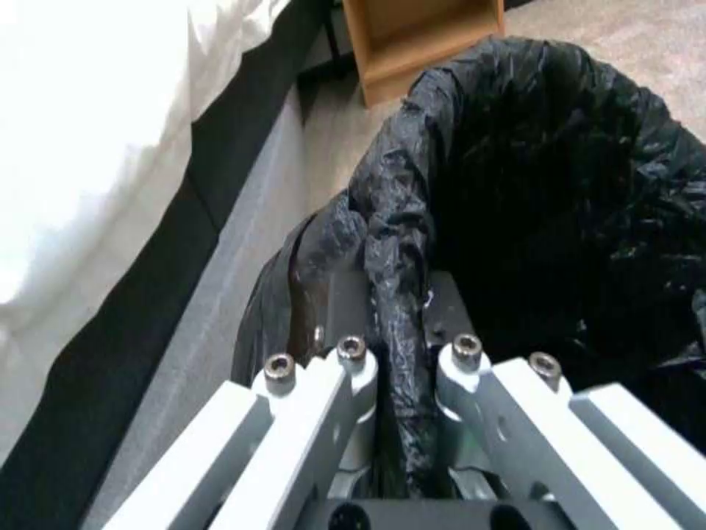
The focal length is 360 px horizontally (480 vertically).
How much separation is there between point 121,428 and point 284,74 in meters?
0.609

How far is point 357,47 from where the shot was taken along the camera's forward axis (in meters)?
0.989

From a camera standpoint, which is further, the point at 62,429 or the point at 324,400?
the point at 62,429

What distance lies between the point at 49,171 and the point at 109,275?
85 mm

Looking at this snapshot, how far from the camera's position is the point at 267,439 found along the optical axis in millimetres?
70

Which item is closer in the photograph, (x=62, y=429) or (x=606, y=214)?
(x=606, y=214)

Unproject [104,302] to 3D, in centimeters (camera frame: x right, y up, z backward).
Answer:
(-21.0, -2.4, -30.0)

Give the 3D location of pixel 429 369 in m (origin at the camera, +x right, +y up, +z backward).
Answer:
(0.021, -0.022, -0.098)

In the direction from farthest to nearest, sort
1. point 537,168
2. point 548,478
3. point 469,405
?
point 537,168, point 469,405, point 548,478

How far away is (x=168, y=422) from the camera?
341mm

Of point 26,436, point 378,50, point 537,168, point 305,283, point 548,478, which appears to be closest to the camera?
point 548,478

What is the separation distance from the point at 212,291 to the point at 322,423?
38.9 cm

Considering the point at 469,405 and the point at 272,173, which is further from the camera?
the point at 272,173

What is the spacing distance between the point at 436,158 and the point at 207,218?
39.1 centimetres

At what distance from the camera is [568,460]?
0.199 feet

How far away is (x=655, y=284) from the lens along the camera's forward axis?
0.602 ft

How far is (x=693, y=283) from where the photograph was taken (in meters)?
0.175

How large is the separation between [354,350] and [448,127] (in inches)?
3.24

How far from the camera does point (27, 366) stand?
0.740 feet

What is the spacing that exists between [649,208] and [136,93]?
340 mm

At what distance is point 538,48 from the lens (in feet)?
0.500

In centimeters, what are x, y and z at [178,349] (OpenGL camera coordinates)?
(-18.4, -6.8, -37.7)

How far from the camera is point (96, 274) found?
0.269 metres
